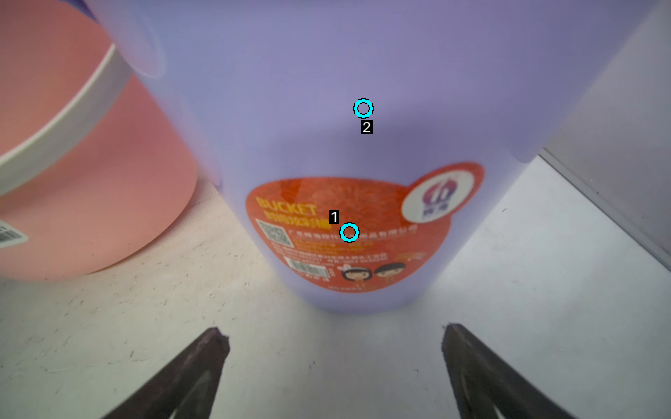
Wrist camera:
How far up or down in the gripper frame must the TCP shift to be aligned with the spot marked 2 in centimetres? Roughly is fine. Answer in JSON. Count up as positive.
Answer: {"up_cm": 8}
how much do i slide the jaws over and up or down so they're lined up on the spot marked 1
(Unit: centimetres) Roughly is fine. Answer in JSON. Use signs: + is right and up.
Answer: {"right_cm": 1, "up_cm": 5}
